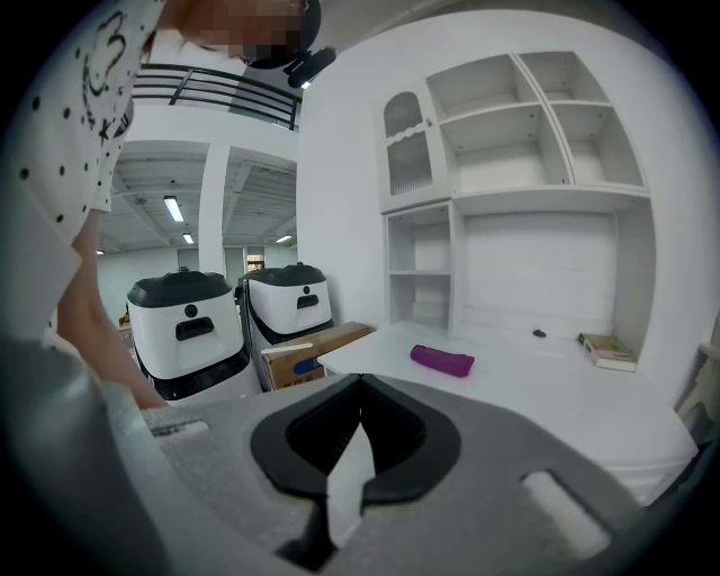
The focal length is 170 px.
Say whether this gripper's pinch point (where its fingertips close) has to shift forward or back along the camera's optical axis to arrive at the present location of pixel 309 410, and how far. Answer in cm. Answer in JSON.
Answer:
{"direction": "back", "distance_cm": 4.5}

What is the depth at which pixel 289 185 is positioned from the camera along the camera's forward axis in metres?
2.485

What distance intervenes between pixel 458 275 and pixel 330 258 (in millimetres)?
1024

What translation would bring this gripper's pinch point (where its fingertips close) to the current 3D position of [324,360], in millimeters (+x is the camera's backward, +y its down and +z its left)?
(-381, 161, 106)

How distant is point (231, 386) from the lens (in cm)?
63.2

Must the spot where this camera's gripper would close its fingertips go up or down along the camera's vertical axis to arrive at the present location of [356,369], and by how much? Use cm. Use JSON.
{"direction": "down", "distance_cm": 16.5}

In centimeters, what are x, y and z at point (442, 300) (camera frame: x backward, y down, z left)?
(-78.8, 5.4, -39.7)

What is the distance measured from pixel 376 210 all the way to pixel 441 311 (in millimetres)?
690

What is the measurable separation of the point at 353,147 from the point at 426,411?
1.467 meters

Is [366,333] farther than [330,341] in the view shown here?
Yes

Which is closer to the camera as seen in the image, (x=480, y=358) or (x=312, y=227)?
(x=480, y=358)

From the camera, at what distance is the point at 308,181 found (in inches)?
58.63

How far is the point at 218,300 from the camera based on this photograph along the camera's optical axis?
0.636 metres

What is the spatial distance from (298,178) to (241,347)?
5.875 ft

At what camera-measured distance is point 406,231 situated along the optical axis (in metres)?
0.793

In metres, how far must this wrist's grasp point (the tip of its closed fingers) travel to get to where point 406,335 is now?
0.578

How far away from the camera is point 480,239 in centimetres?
63.1

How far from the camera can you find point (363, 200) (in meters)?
1.041

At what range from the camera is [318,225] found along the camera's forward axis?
4.693 ft

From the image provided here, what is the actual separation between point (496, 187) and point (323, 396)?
892mm

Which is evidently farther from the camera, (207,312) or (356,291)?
(356,291)

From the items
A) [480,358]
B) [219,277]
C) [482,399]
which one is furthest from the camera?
[219,277]

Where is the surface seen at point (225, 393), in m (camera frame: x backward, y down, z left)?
(-0.598, 0.486, 0.642)

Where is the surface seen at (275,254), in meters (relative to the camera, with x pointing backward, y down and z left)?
(-5.245, -1.177, 2.898)

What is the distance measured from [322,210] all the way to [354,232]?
48.1 centimetres

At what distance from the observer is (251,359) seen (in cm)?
80.4

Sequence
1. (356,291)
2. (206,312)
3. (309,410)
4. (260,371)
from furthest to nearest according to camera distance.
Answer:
(356,291), (260,371), (206,312), (309,410)
